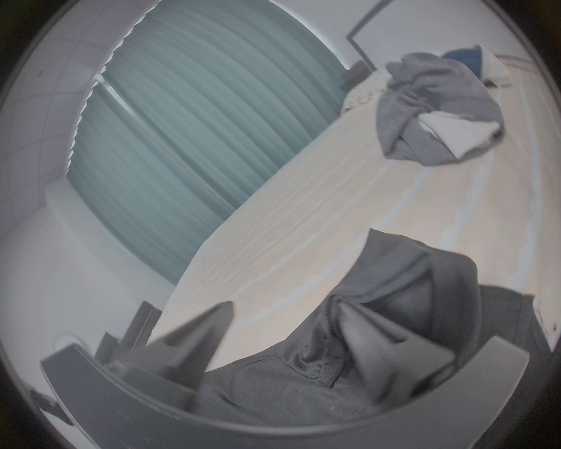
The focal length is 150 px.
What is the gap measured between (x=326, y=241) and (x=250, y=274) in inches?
6.90

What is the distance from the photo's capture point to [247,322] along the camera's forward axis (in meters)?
0.206

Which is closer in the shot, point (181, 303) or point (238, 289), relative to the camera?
point (238, 289)

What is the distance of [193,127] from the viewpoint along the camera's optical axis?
1.058 m

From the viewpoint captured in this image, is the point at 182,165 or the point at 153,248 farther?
the point at 153,248

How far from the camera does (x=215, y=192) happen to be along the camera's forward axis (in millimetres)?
1345

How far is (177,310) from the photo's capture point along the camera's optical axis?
0.505 metres

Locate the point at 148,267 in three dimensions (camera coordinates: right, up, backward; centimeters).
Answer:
(-191.4, -62.6, -171.4)

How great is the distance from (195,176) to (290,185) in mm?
1136

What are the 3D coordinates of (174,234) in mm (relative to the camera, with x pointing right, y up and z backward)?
(-1225, -111, -1531)

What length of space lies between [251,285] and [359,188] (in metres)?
0.264

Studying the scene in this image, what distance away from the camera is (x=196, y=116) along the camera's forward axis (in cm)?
101.8

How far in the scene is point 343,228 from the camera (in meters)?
0.208

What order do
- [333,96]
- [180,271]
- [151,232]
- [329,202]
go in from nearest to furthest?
[329,202]
[333,96]
[151,232]
[180,271]

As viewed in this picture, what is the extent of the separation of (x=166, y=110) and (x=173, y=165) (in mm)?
521

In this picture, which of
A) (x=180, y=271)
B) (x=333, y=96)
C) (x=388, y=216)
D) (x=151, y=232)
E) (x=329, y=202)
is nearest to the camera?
(x=388, y=216)

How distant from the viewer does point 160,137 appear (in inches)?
41.47

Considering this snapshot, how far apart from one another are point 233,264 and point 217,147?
3.813 ft

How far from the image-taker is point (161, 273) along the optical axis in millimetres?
1793

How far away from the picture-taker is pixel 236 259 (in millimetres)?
420

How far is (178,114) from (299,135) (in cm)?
109.5

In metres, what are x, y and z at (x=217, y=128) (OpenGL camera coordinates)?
(-0.531, 0.809, -1.091)

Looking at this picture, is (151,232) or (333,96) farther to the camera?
(151,232)
